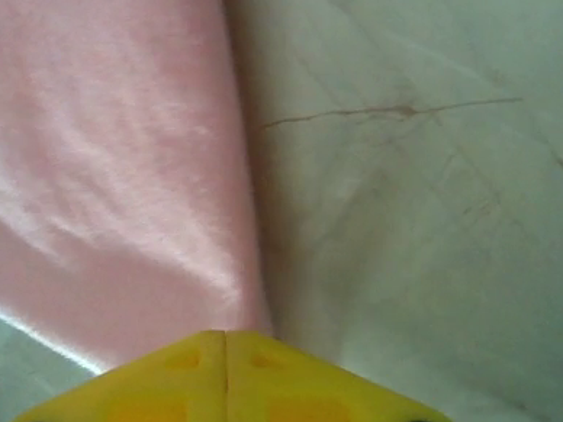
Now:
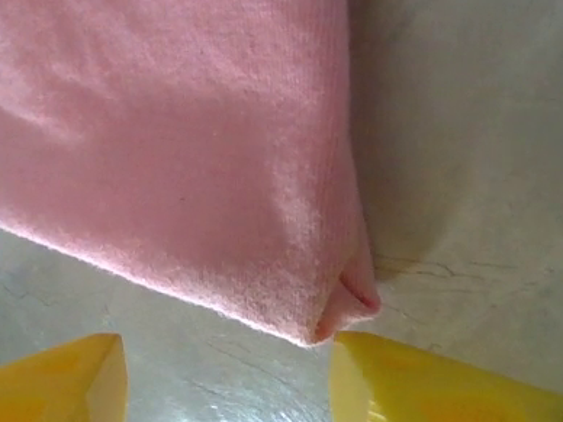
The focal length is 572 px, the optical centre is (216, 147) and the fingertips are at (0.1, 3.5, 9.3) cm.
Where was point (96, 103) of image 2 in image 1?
[86, 250]
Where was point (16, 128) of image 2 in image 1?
[25, 251]
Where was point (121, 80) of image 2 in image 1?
[104, 239]
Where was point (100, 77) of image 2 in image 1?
[88, 233]
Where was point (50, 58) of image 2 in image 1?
[50, 212]
